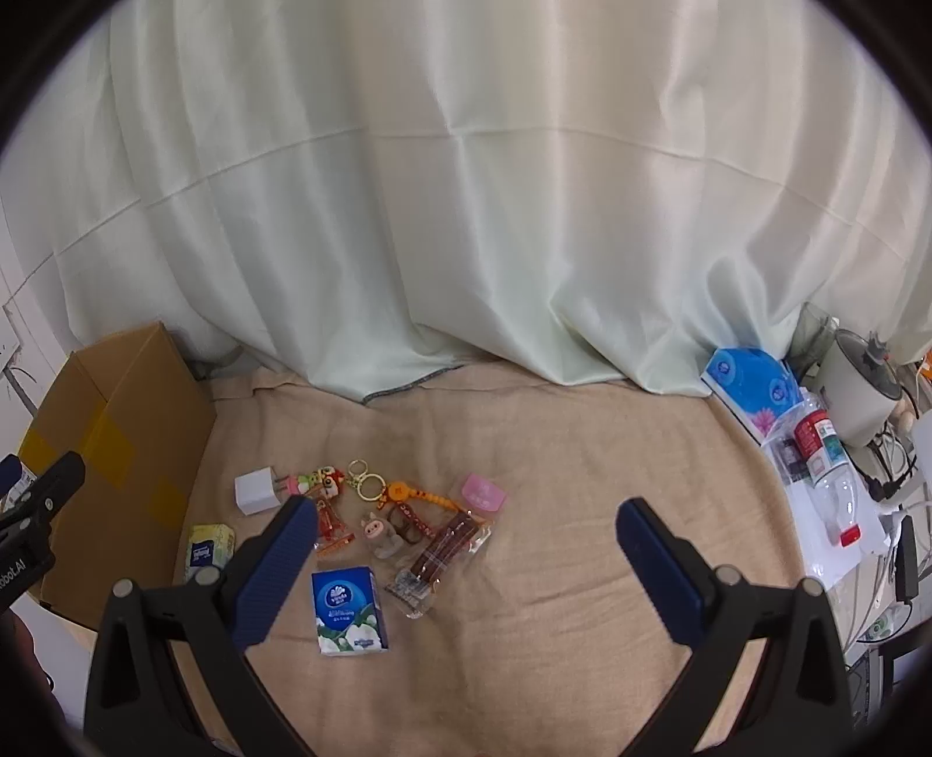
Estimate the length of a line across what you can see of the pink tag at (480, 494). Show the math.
Real size ≈ 3.9 cm
Endpoints: (463, 486), (502, 504)
Apparent size = √((502 − 463)² + (504 − 486)²) = 43 px
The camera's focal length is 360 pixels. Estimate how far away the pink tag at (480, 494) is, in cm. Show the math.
Depth = focal length × real size / apparent size = 360 × 3.9 / 43 = 32.7 cm
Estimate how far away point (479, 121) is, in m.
0.199
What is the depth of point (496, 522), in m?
0.307
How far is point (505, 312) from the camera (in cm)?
32.0
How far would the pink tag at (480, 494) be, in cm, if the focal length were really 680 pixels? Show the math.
Depth = focal length × real size / apparent size = 680 × 3.9 / 43 = 61.7 cm
